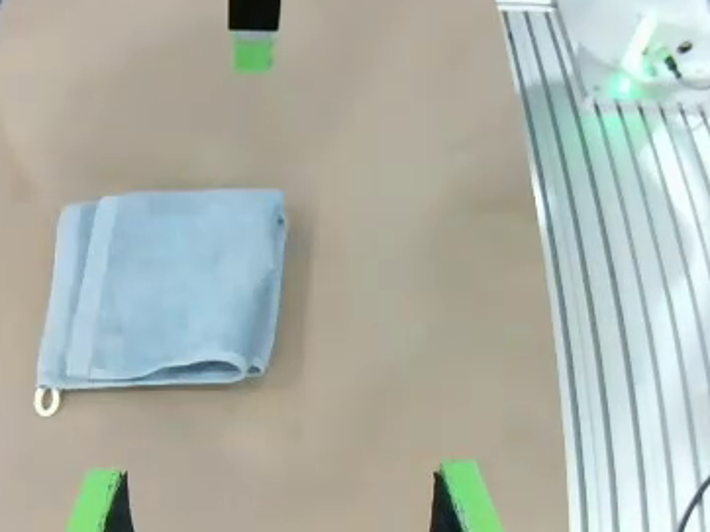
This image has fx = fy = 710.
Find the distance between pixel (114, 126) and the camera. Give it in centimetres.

The depth is 65.2 cm.

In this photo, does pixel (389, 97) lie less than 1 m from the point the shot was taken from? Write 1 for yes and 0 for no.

1

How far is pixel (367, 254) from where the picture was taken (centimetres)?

56.9 cm or so.

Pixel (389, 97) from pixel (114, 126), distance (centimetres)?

Straight line: 26.4 cm.

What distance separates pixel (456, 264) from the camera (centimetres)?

Its depth is about 56.2 cm.

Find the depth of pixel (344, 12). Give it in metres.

Around 0.725 m.

